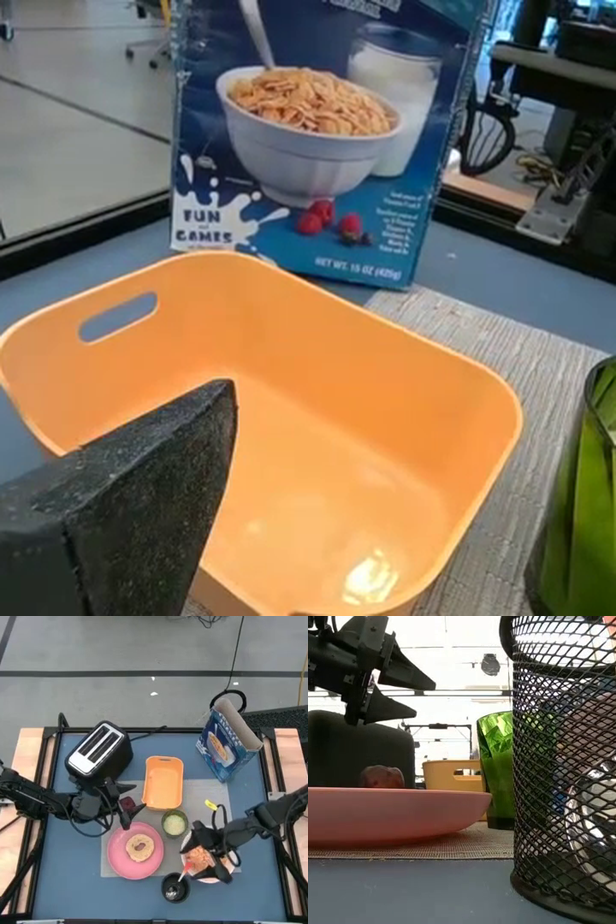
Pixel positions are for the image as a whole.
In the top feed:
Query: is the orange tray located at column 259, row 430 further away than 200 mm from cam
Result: yes
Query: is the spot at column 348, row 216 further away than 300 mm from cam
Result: yes
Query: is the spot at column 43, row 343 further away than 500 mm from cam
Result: no
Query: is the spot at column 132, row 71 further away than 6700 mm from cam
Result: no
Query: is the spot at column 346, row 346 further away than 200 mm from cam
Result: yes
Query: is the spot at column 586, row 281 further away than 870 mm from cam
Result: no
